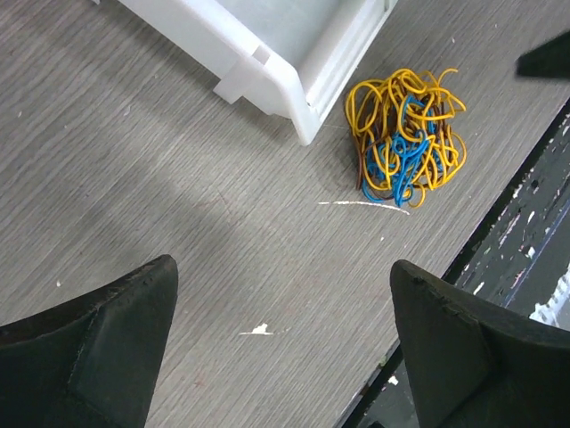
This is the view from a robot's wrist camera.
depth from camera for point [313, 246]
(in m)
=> 0.274m
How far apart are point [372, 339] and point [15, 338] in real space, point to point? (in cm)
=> 26.8cm
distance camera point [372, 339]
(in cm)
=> 29.8cm
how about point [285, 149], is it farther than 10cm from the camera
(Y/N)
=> Y
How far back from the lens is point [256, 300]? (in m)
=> 0.261m
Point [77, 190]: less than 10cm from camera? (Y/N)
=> N
